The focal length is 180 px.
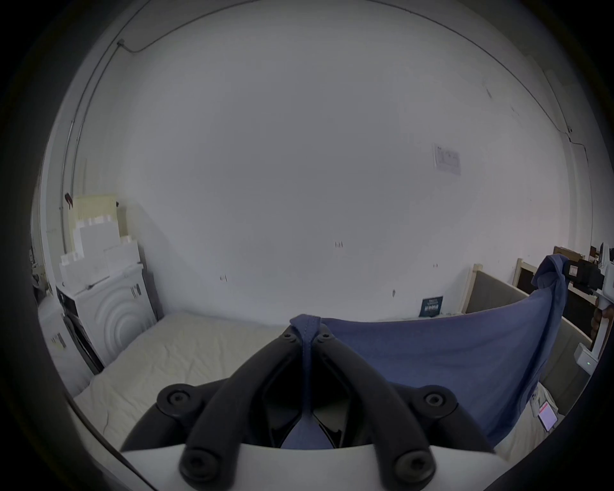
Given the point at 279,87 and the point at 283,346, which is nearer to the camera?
the point at 283,346

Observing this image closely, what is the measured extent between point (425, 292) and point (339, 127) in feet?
3.50

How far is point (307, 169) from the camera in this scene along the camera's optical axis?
2.728 ft

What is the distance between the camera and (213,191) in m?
0.86

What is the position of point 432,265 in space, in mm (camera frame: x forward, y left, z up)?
(919, -745, -118)

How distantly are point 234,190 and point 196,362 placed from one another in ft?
2.82

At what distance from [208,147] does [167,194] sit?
15.49 inches

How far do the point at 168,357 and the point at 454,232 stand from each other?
1.70 metres

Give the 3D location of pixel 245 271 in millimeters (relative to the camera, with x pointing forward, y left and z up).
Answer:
(949, 338, -137)

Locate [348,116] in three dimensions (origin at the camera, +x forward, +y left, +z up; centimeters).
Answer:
(76.1, -20.9, 66.7)

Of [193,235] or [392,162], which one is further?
[193,235]

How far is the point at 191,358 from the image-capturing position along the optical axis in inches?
24.36

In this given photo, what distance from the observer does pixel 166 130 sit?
30.38 inches

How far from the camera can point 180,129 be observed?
0.78 metres

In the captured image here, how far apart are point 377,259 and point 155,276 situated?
57.83 inches

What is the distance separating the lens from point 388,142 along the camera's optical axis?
78.4cm

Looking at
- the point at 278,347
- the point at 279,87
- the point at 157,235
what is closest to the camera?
the point at 278,347

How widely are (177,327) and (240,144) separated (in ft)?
3.56

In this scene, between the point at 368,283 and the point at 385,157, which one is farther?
the point at 368,283

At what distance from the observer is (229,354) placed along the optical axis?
0.70 meters

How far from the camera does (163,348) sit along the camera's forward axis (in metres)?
0.63

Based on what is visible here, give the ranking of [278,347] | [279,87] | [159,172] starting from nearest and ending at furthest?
[278,347], [279,87], [159,172]

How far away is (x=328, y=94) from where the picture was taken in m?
0.73
